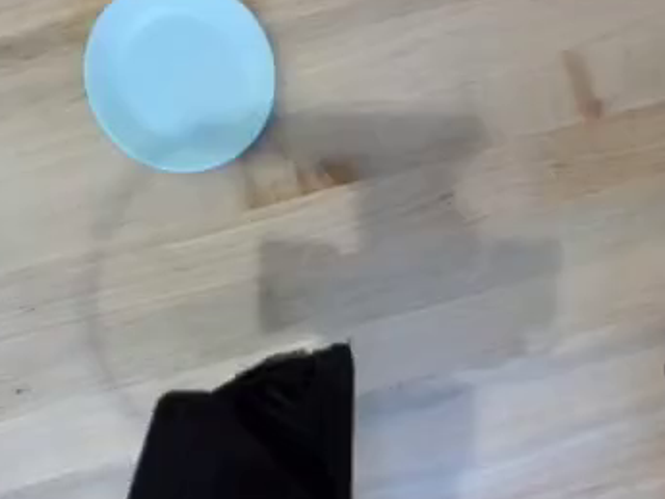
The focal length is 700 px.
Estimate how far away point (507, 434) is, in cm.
48.5
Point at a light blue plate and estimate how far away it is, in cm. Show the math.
Pixel: (180, 70)
Edge pixels: (83, 75), (274, 75)
Apparent span = 274 - 83 = 191 px
Actual span: about 11.5 cm
Depth = focal length * actual span / apparent span = 700 * 11.5 / 191 = 42.1 cm
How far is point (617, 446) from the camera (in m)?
0.49
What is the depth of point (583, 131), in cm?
45.7
